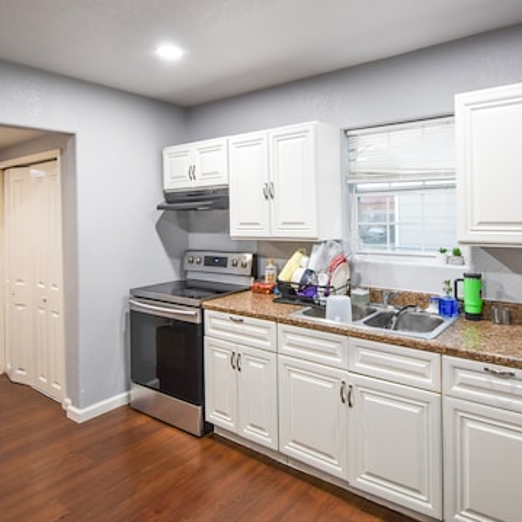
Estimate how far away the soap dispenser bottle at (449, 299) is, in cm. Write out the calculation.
Edges: (446, 280), (450, 318)
Actual size ≈ 22.5 cm
Size in pixels = √((450 - 446)² + (318 - 280)²) = 38 px
Focal length ≈ 410 px
Distance = focal length · actual size / size in pixels = 410 · 22.5 / 38 = 242.8 cm
